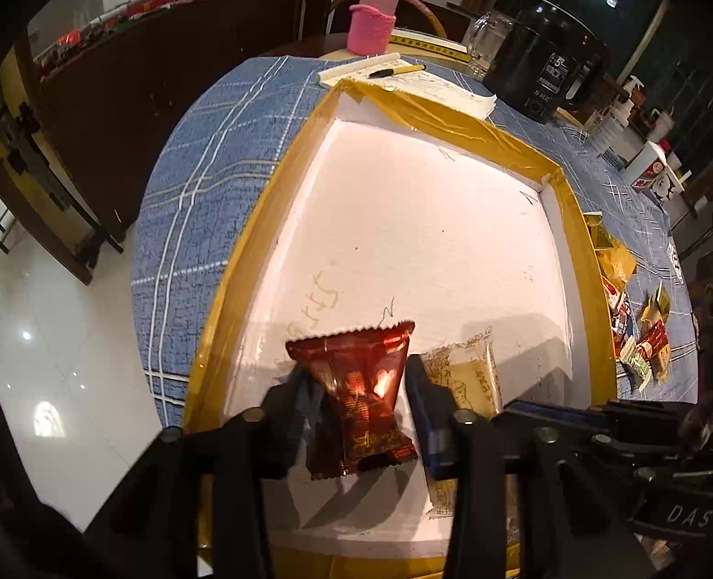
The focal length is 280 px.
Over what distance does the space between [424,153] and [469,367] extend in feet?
0.582

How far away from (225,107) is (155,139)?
0.911 m

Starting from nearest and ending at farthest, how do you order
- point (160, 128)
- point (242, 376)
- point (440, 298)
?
point (242, 376)
point (440, 298)
point (160, 128)

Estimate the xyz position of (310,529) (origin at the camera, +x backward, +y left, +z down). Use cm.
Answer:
(-9.6, 2.2, 11.3)

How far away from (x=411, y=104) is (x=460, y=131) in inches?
1.98

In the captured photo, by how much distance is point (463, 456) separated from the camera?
0.198 feet

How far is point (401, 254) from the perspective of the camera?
168 mm

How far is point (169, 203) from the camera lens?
0.618 ft

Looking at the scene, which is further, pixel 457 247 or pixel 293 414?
pixel 457 247

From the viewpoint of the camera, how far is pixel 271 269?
14.7 cm

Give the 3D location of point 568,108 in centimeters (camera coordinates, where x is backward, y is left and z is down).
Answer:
(-34.0, -40.3, -34.8)

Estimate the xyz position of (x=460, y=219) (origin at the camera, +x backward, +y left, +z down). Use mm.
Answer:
(-191, -76, -51)

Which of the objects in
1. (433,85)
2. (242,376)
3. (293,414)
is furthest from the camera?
(433,85)

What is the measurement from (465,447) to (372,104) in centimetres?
24.0

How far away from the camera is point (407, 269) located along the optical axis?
16.4 centimetres

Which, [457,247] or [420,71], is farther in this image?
[420,71]

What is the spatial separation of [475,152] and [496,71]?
30.2cm

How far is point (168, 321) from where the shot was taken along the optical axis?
152 millimetres

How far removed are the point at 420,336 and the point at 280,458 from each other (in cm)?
10.3

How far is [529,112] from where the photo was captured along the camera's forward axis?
34.2cm

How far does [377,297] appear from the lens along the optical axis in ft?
0.502

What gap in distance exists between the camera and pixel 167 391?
0.140 meters

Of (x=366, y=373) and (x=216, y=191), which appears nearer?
(x=366, y=373)
